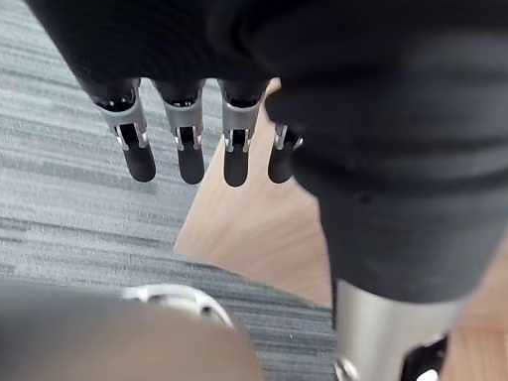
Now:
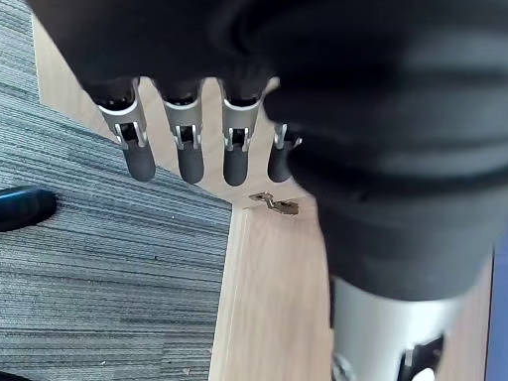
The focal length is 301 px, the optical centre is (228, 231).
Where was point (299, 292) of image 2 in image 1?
out of view
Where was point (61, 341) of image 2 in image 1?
out of view
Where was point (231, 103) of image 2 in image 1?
on the gripper
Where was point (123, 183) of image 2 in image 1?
[240, 307]
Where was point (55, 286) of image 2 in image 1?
out of view
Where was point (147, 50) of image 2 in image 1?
on the gripper
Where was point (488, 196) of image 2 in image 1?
on the gripper
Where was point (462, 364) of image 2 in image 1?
out of view
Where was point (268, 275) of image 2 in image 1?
out of view
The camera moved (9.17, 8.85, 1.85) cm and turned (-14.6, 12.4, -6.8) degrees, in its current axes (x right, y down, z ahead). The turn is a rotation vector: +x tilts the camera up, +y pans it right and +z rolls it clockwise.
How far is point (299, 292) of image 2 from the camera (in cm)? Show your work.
In image 1: out of view, so can't triangulate
Depth ≈ 72.6 cm
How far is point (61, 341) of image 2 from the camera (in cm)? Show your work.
In image 1: out of view, so can't triangulate
Depth ≈ 54.5 cm
